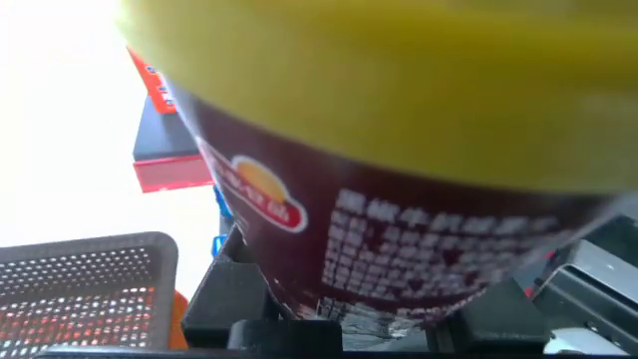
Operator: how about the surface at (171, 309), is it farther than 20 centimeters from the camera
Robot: yes
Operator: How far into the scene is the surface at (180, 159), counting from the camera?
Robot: 37.8 centimeters
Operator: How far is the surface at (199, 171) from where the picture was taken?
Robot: 39.1 centimeters
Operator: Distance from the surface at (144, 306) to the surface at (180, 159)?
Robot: 18.1 centimeters
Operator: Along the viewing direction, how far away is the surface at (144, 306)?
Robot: 38.6 centimeters
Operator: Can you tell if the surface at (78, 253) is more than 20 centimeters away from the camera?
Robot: yes
